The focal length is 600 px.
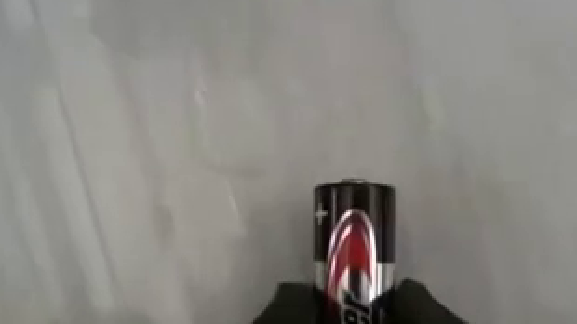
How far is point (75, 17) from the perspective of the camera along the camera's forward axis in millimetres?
114

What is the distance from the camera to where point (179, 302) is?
4.15 inches

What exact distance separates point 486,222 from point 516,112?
2.1 cm

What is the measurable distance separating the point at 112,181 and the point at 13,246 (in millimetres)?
22

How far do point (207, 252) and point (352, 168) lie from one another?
30 millimetres

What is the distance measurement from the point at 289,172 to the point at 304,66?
0.065 feet

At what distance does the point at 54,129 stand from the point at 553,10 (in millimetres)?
94

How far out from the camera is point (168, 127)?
11.1 centimetres

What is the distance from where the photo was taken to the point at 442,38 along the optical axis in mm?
113

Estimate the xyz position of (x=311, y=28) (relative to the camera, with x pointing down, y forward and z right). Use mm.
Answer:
(-24, 113, 4)

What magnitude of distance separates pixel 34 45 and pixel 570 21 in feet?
0.33

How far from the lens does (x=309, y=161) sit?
109 millimetres

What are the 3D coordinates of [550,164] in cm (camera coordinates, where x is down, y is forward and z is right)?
(0.1, 10.9, 4.7)

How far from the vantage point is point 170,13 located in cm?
11.4

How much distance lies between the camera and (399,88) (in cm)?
11.1

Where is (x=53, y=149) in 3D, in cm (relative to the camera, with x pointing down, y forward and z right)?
(-0.2, 11.0, -4.3)

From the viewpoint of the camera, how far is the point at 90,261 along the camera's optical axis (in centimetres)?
10.7

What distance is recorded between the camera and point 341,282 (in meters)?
0.10
